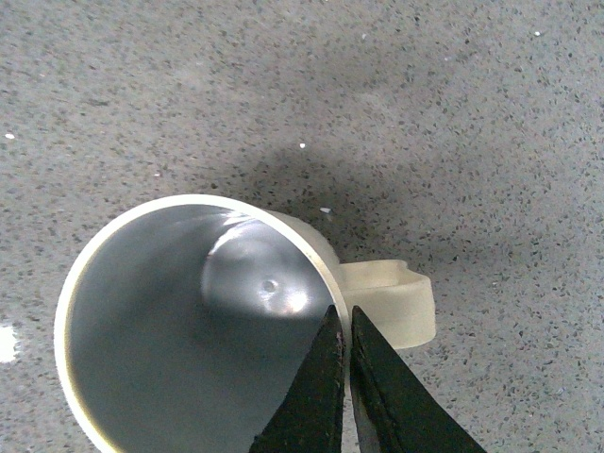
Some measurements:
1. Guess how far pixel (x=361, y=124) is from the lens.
7.7 inches
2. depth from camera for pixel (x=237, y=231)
7.1 inches
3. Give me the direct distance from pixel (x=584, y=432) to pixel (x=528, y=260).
3.7 inches
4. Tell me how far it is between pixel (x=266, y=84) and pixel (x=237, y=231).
3.1 inches
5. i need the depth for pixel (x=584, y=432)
7.6 inches
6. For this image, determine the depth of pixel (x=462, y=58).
7.7 inches
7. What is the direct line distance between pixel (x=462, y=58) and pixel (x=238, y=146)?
5.0 inches
